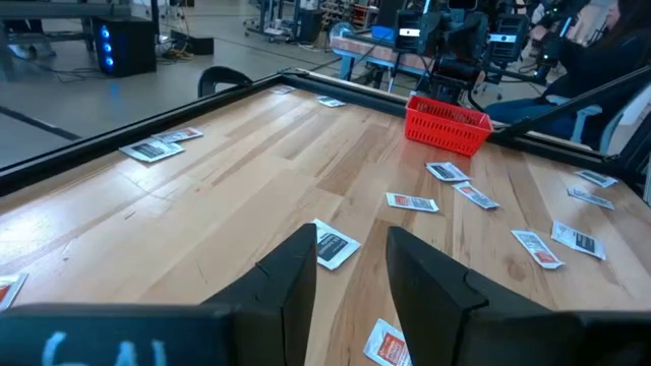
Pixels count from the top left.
Question: How much more must the gripper move forward for its fingers to be level with the thin white packet at (527, 238)?
Answer: 255 mm

Question: Need the left-right offset of the thin white packet at (527, 238) wrt the fingertips.
Answer: 230 mm to the right

